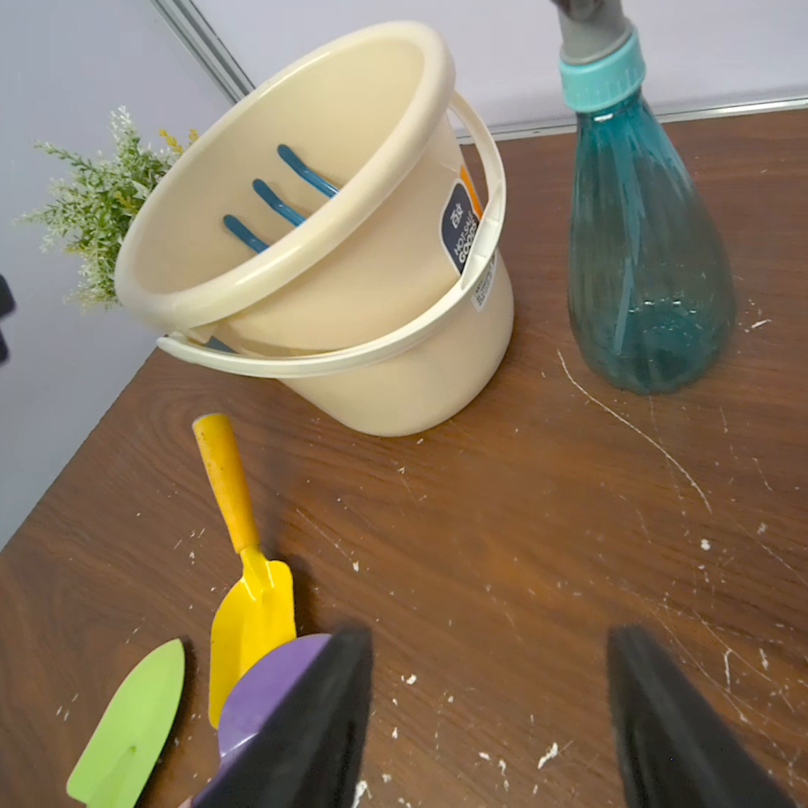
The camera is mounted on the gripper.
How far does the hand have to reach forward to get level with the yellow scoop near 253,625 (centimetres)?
16.2

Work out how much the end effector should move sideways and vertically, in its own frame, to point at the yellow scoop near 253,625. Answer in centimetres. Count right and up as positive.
[-14.9, -20.3]

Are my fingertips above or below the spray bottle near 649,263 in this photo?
Below.

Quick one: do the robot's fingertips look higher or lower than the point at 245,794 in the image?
Higher.

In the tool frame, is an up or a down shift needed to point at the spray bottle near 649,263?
up

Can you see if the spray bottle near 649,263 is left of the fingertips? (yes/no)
No.

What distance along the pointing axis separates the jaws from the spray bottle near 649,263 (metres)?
0.178

